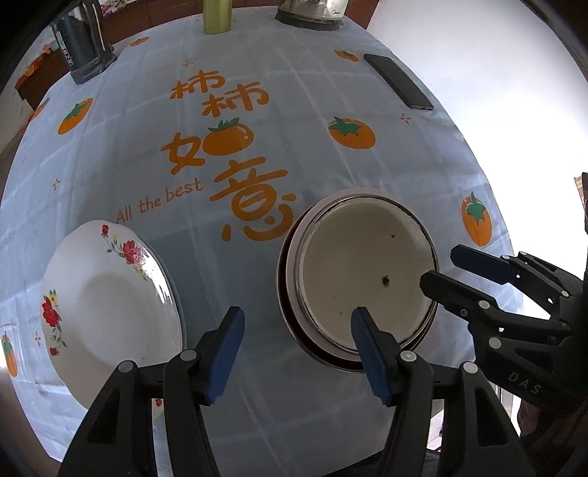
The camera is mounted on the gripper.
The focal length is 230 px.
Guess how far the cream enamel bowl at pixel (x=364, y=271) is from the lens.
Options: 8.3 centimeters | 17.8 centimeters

17.8 centimeters

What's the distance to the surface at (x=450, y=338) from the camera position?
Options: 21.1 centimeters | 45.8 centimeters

21.1 centimeters

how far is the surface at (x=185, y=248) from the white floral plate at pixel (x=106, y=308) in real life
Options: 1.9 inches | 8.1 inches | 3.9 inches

3.9 inches

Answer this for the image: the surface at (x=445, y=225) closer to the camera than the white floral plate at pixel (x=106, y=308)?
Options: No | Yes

No

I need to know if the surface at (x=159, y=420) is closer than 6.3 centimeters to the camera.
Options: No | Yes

No

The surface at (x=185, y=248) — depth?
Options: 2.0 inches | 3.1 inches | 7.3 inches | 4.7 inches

7.3 inches

